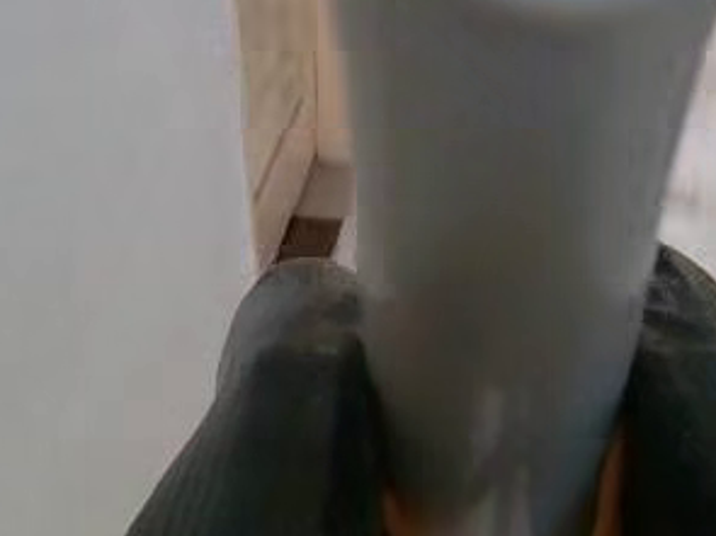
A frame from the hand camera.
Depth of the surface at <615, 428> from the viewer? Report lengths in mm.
It's roughly 75 millimetres from the lens.

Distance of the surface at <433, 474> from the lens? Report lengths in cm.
Looks like 7.5 centimetres.

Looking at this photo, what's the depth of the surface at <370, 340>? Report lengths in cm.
Estimated at 7.6 centimetres.

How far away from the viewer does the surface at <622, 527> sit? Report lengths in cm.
That's 7.3 centimetres.

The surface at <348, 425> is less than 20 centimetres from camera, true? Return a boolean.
True

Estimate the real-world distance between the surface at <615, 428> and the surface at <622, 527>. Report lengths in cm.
The distance is about 0.7 centimetres.

